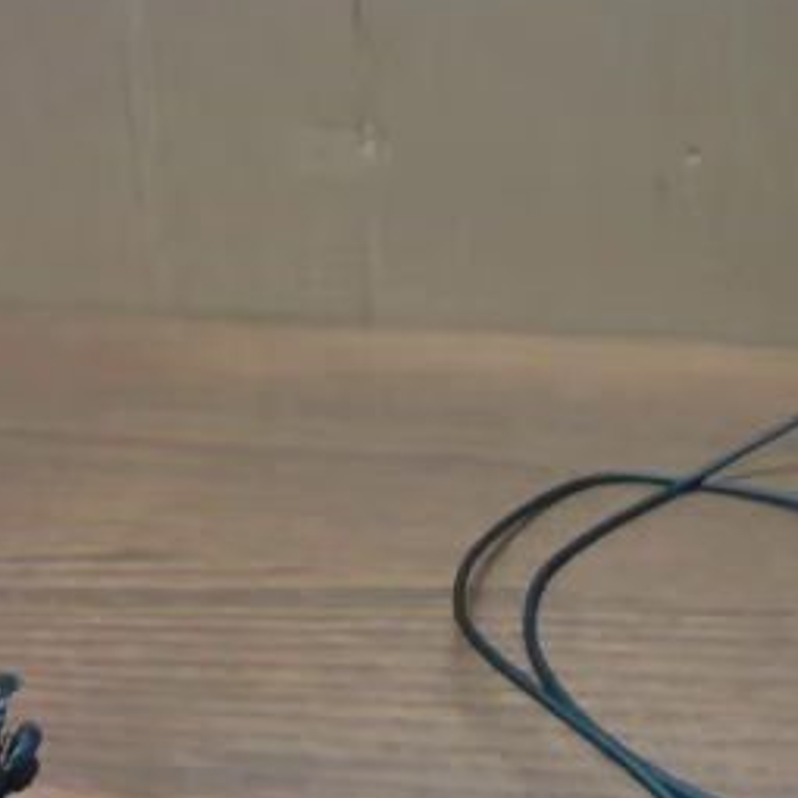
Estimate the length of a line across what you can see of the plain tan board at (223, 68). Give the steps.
Actual size ≈ 13.3 cm
Opposite edges: (139, 76), (354, 56)
Apparent size = √((354 − 139)² + (76 − 56)²) = 216 px
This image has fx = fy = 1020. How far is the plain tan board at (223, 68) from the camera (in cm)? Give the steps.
Depth = focal length × actual size ÷ apparent size = 1020 × 13.3 ÷ 216 = 62.8 cm
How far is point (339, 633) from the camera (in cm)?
38.8
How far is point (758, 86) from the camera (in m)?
0.556
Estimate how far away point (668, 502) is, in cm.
46.7
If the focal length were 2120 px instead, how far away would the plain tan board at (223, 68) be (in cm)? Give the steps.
Depth = focal length × actual size ÷ apparent size = 2120 × 13.3 ÷ 216 = 130.5 cm
